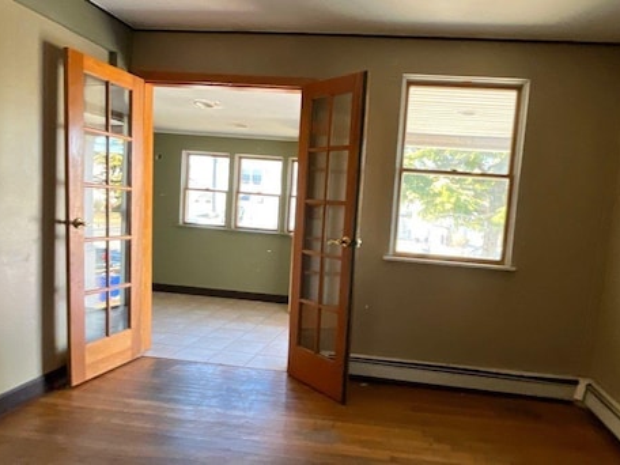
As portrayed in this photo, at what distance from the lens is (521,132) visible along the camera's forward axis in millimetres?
2882

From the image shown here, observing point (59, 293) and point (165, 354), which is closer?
point (59, 293)

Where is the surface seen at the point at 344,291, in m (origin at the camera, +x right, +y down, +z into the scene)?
(0.22, 0.37, 2.75)

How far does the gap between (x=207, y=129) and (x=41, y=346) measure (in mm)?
3734

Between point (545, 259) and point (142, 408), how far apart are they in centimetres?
272

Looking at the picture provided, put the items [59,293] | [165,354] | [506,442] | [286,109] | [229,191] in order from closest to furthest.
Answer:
[506,442] < [59,293] < [165,354] < [286,109] < [229,191]

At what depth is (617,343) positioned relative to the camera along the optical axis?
257cm

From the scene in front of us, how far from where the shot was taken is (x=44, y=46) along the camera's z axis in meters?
2.64

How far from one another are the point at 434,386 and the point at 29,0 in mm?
3425

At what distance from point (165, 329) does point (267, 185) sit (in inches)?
96.9

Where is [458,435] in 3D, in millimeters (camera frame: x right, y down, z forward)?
(848, 1153, 2445)

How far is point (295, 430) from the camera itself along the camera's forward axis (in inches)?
95.7

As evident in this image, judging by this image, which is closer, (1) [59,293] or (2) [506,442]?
(2) [506,442]

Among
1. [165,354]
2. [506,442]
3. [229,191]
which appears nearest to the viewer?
[506,442]

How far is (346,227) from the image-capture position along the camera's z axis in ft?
8.98

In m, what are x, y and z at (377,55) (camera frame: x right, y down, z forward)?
(0.47, -1.21, 2.99)

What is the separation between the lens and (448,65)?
2.91 m

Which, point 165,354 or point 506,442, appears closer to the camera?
point 506,442

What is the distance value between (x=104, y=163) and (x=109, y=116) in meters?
0.32

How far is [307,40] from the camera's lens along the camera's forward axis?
10.1ft

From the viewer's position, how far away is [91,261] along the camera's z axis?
3.06 meters

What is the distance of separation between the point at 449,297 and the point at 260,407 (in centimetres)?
145

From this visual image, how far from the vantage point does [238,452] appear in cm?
221
